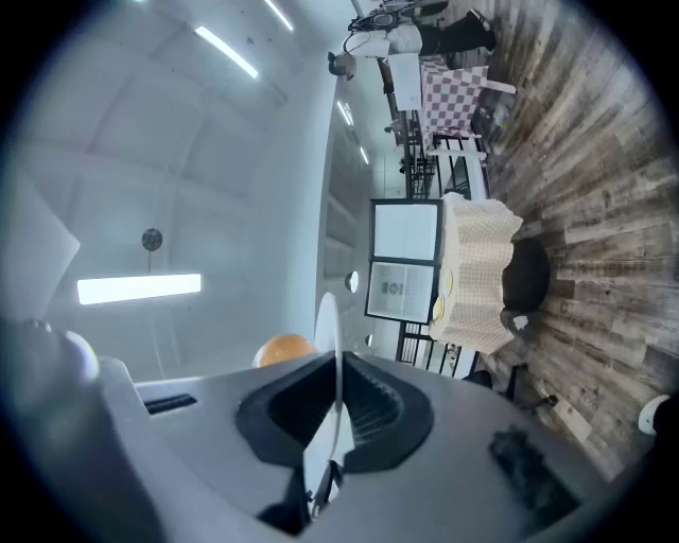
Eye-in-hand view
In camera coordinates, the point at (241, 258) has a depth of 267.8 centimeters.
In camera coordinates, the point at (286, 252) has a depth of 244.0 centimeters.
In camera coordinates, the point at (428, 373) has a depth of 6.8 centimeters.
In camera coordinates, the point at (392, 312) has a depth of 111.2 centimeters.
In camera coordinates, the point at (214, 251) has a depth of 221.2 centimeters.
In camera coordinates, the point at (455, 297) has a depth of 63.4 centimeters.
